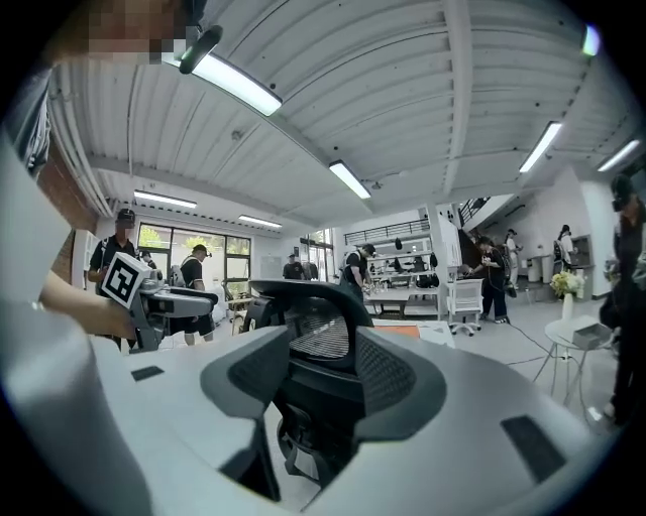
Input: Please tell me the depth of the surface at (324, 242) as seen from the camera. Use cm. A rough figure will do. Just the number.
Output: 617
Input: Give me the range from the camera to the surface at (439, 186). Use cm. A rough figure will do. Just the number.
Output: 283
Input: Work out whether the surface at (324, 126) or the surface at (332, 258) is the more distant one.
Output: surface at (332, 258)
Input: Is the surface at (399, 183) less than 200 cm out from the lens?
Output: Nope.
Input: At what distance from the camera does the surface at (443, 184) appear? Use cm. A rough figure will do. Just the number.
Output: 273
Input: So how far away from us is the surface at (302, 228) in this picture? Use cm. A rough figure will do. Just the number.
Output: 518
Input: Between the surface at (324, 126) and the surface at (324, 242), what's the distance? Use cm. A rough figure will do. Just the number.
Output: 475
